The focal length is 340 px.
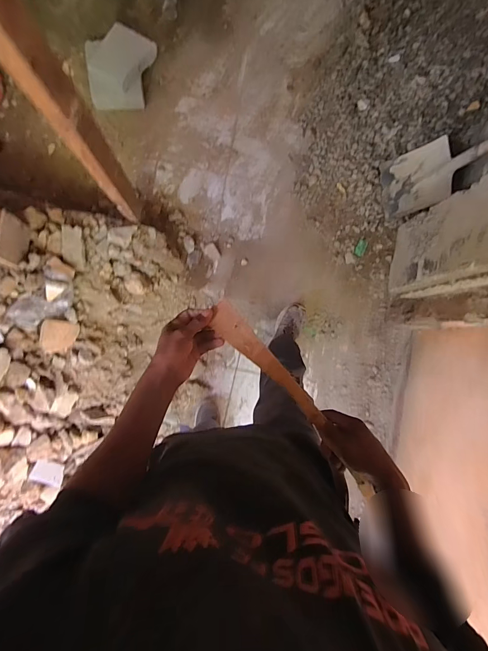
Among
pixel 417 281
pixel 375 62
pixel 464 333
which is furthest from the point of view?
pixel 375 62

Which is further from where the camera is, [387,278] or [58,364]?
[387,278]

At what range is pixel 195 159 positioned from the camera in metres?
1.43

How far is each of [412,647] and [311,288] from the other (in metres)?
1.29

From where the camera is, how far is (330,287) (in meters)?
1.44

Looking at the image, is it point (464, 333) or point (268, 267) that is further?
point (268, 267)

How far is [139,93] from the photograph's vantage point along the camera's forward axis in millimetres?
1344

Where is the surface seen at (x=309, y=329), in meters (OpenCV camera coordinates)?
(0.284, 0.016, 1.461)

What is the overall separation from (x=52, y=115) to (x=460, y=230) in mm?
1075

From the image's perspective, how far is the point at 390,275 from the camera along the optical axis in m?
1.41

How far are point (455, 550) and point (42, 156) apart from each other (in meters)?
1.99

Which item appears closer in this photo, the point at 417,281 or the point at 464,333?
the point at 464,333

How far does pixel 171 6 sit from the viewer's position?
1.36m

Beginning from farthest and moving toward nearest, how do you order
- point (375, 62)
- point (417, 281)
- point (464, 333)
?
point (375, 62) > point (417, 281) > point (464, 333)

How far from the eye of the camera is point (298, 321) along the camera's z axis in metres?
1.33

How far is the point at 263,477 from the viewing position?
42.9 centimetres

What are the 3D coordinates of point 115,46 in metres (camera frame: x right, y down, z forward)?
(-0.466, -1.014, 1.228)

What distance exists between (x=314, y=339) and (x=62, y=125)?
113.7 cm

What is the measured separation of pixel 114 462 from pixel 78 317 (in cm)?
82.3

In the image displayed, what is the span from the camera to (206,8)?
139.9 centimetres

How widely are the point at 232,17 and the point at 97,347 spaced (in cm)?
147.2

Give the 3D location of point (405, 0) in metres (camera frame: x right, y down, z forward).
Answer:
(0.662, -1.335, 1.389)

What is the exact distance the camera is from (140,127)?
1397 millimetres
